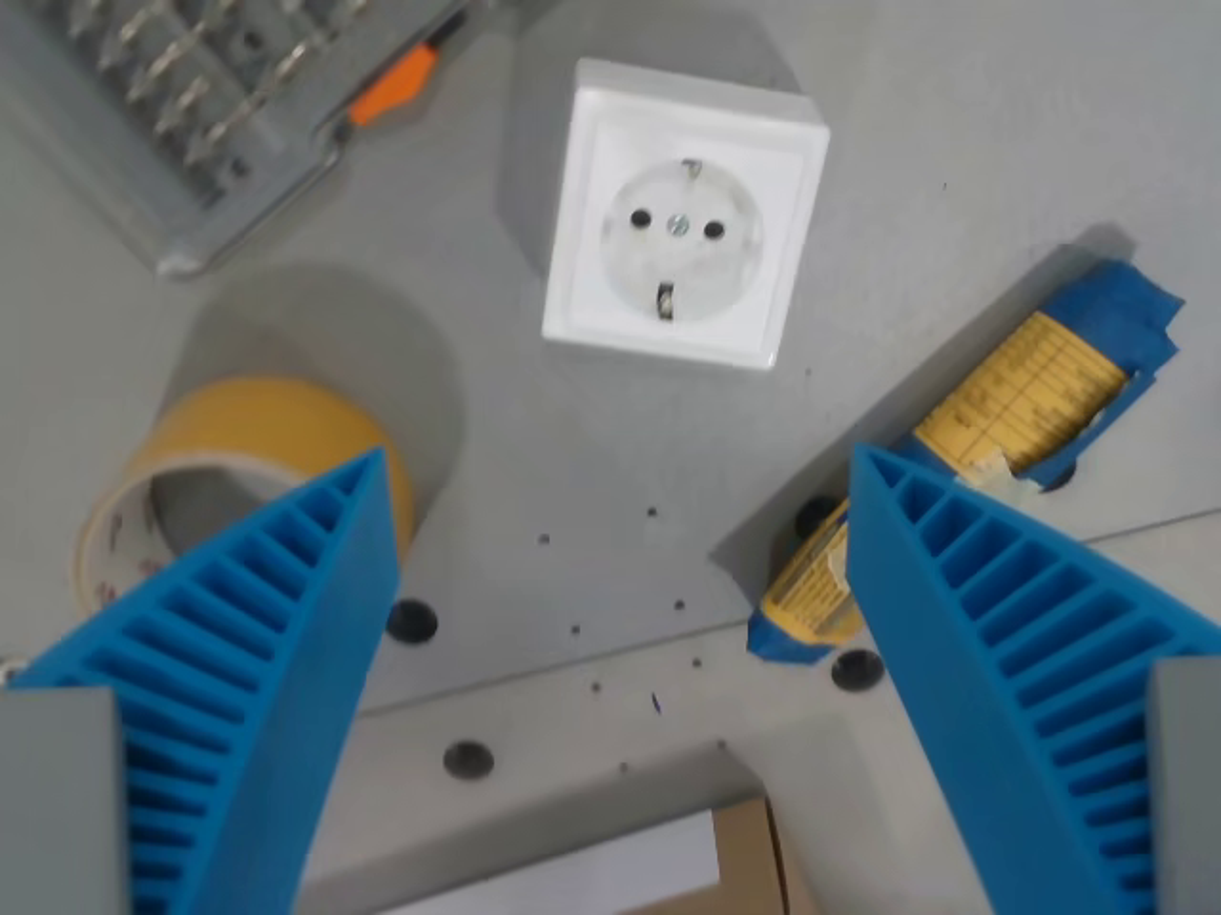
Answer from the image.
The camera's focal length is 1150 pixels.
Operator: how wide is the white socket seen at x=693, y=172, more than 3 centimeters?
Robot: yes
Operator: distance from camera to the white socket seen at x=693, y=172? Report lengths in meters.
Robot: About 0.276 meters from the camera.
